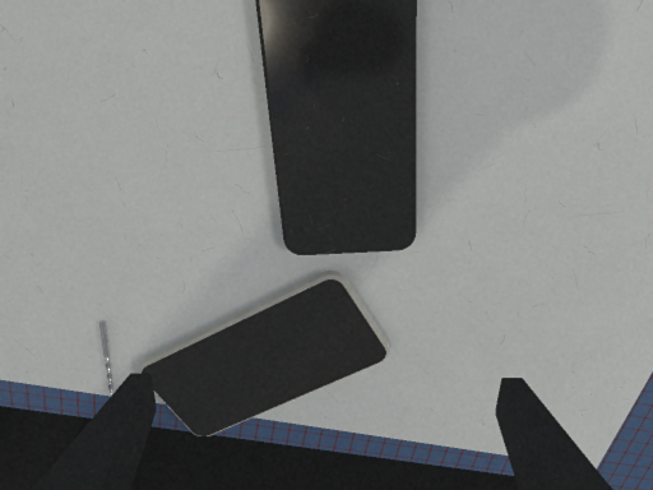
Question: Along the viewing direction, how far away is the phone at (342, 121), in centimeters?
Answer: 29.5

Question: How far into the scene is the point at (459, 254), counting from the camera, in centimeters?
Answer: 33.9

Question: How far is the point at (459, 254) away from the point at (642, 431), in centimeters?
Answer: 19.3

